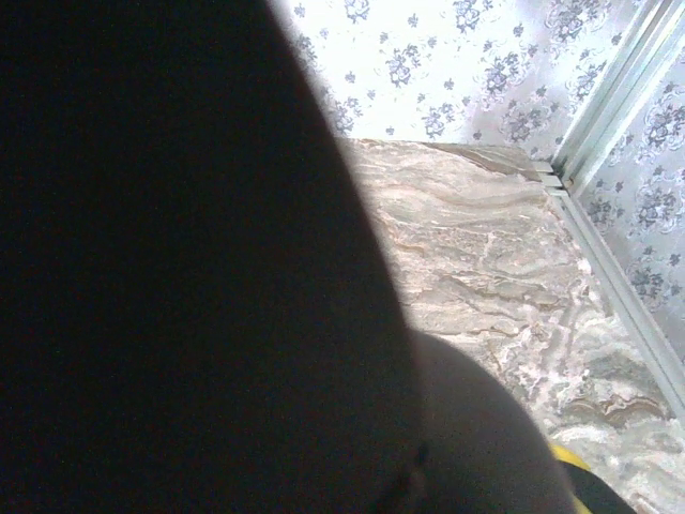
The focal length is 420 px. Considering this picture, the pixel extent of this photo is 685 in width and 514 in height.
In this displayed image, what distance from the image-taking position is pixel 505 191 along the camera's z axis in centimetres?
49.4

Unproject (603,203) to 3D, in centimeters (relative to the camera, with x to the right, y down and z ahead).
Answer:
(33.3, -6.9, 53.2)

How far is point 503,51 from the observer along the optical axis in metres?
0.462

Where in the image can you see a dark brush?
(193,268)

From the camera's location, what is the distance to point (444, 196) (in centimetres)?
47.7

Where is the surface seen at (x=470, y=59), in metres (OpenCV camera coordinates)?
(0.142, -0.222, 0.466)

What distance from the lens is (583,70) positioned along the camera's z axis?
1.592ft

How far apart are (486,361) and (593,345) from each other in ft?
0.345

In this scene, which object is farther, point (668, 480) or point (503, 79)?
point (503, 79)

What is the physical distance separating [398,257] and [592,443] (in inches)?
8.51

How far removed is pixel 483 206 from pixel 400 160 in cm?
11.4

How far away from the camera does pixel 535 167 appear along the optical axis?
0.558 m

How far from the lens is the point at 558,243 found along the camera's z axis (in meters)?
0.446

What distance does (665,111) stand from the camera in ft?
1.446

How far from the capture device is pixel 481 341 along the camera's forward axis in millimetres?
357

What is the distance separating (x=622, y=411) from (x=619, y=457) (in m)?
0.039

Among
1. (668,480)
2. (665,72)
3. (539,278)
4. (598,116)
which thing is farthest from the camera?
(598,116)

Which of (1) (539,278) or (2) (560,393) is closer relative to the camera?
(2) (560,393)
